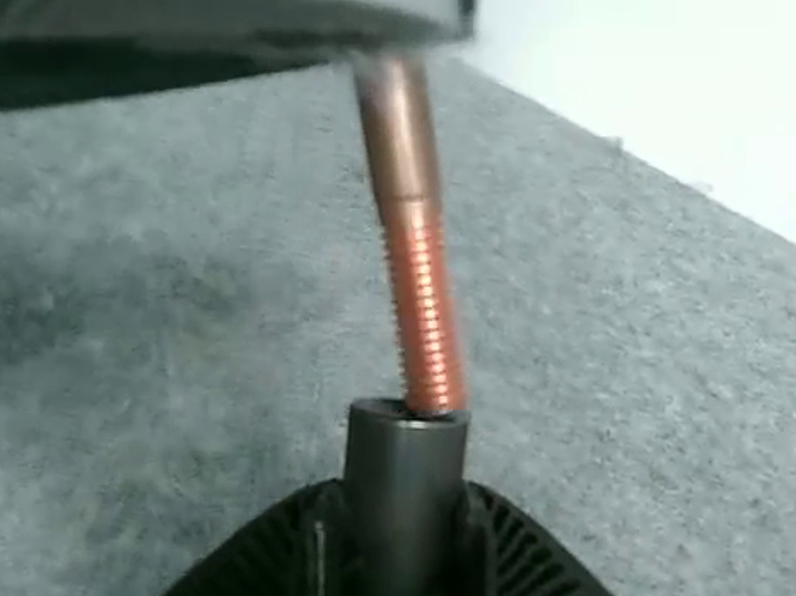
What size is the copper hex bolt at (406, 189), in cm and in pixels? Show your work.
Actual size ≈ 5.4 cm
Endpoints: (388, 58), (438, 413)
Apparent size = √((438 − 388)² + (413 − 58)²) = 359 px
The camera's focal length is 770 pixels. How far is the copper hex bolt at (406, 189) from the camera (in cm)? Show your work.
Distance from the camera = focal length × actual size ÷ apparent size = 770 × 5.4 ÷ 359 = 11.6 cm
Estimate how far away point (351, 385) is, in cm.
29.0
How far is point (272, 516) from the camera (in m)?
0.113
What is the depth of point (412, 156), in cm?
11.7
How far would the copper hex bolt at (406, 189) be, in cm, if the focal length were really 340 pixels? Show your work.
Distance from the camera = focal length × actual size ÷ apparent size = 340 × 5.4 ÷ 359 = 5.1 cm
